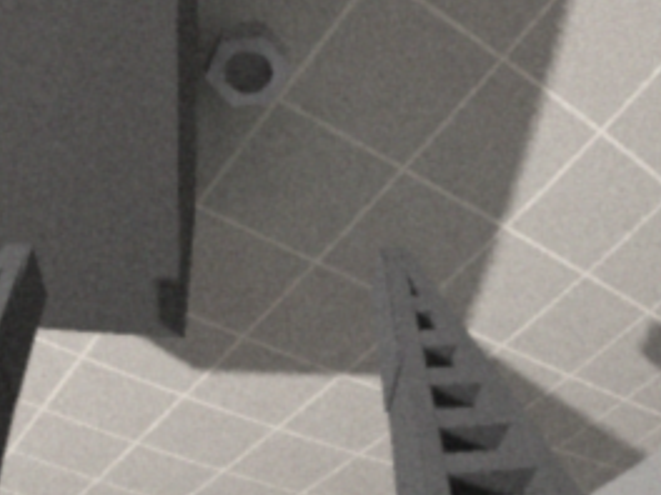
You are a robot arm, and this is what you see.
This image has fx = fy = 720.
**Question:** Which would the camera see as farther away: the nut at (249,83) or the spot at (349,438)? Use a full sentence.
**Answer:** For the nut at (249,83) versus the spot at (349,438), the deeper object is the spot at (349,438).

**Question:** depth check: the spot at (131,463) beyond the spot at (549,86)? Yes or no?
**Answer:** Yes

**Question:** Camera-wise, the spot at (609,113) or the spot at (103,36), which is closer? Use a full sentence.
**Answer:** Comparing the spot at (609,113) with the spot at (103,36), the nearer to the camera is the spot at (103,36).

